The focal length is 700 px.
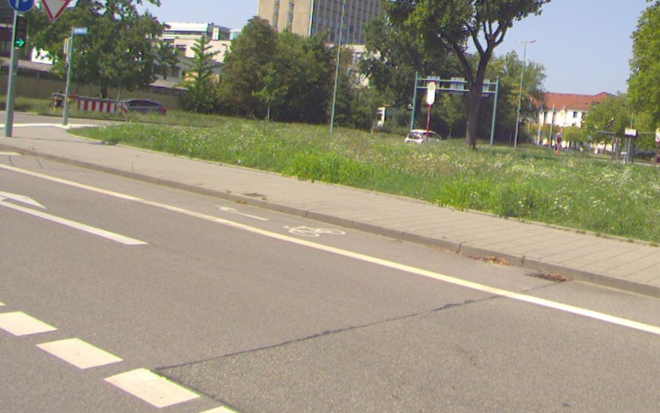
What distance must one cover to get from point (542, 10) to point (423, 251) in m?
24.3

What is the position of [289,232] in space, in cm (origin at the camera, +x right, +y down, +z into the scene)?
(-54, 34, 1033)

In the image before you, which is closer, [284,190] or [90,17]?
[284,190]

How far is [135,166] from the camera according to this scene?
16.2m

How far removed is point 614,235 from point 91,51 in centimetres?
5600

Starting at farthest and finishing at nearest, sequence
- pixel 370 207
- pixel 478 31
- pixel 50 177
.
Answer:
pixel 478 31 > pixel 50 177 > pixel 370 207

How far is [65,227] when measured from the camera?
29.0 feet

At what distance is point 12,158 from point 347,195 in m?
7.53

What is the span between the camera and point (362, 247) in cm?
947

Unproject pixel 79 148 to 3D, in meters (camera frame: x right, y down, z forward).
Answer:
(-6.22, -1.50, 19.50)

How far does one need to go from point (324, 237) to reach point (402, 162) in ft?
32.1

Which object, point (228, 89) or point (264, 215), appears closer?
point (264, 215)

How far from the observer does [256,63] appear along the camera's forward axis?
76.8 meters

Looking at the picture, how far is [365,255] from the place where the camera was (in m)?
8.89

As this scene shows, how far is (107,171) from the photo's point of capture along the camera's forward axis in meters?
15.8

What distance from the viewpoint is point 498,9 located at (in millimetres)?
30487

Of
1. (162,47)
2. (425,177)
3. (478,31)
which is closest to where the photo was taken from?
(425,177)

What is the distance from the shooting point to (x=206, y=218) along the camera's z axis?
10749 mm

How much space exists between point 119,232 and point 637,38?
40.5 m

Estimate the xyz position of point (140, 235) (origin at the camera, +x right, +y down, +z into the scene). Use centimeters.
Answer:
(-212, 30, 877)

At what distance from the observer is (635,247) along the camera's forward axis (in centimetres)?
1055

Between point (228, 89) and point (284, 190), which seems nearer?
point (284, 190)

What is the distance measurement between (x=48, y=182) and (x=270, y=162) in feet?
17.4
